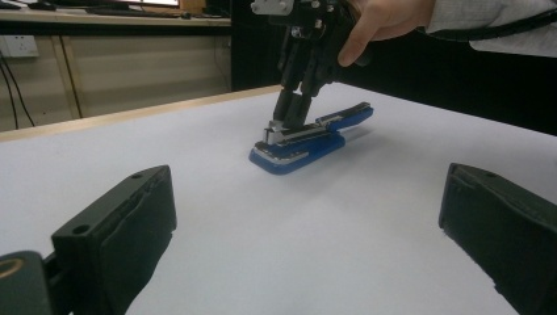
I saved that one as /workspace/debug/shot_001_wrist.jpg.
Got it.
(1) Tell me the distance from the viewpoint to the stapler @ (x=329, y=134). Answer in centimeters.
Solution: 37.5 centimeters.
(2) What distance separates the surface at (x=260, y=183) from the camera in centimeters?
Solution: 29.3 centimeters.
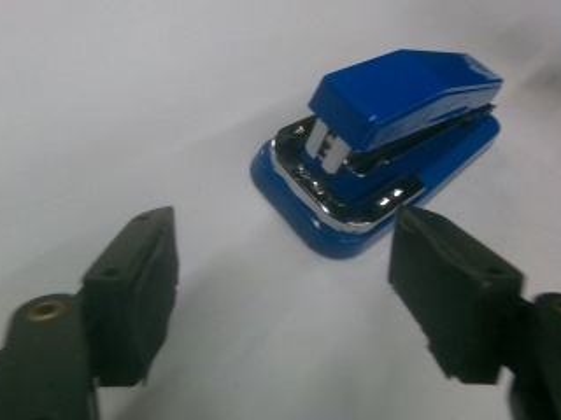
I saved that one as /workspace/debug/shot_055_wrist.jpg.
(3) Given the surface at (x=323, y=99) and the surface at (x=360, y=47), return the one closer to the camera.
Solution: The surface at (x=323, y=99).
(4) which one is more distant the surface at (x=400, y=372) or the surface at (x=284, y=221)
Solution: The surface at (x=284, y=221).
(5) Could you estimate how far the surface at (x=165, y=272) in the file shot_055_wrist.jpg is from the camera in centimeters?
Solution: 8.3 centimeters.
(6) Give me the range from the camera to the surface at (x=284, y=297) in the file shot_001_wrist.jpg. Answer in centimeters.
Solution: 17.9 centimeters.
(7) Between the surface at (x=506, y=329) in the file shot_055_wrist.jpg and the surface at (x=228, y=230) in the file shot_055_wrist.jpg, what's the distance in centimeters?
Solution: 9.3 centimeters.
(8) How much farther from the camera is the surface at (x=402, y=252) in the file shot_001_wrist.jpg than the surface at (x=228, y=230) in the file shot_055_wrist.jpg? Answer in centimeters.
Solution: 8.0 centimeters.
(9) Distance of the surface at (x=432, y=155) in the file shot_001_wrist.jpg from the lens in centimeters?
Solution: 38.8 centimeters.
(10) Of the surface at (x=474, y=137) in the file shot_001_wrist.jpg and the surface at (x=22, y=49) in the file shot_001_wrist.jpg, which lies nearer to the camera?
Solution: The surface at (x=474, y=137) in the file shot_001_wrist.jpg.
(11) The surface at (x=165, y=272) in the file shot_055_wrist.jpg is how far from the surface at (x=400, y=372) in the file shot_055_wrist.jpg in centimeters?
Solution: 8.8 centimeters.
